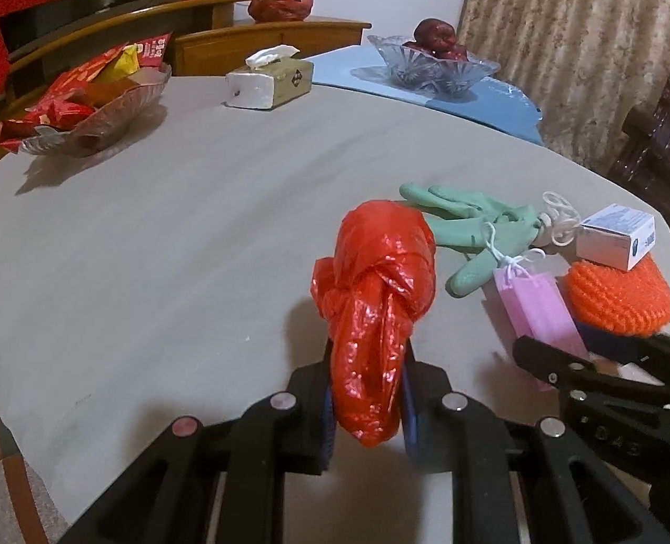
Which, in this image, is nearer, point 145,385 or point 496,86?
point 145,385

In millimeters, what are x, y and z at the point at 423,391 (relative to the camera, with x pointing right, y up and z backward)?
(23, -33, -82)

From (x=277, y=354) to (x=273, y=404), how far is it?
0.090 m

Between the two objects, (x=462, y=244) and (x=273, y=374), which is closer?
(x=273, y=374)

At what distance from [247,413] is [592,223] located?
281mm

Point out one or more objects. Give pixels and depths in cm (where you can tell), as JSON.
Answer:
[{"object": "glass fruit bowl", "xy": [429, 61]}, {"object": "knotted red plastic bag", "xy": [379, 296], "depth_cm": 9.7}, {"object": "tissue box", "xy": [268, 78], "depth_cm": 37.1}, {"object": "grey table", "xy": [155, 233], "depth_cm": 22.5}]

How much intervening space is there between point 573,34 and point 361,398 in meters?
2.359

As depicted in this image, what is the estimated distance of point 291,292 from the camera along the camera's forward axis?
0.196 meters

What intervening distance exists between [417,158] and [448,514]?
32.3 centimetres

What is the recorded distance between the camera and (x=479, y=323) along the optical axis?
0.186 m

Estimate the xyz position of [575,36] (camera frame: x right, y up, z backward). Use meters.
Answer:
(1.447, 1.480, -1.172)

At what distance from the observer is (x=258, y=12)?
0.948m

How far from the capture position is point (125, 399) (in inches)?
5.42

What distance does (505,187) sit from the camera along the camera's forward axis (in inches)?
12.04

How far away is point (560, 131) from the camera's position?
5.294ft

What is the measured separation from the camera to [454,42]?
1.547 ft

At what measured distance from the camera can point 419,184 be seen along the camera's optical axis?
11.49 inches

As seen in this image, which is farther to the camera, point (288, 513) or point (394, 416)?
point (288, 513)
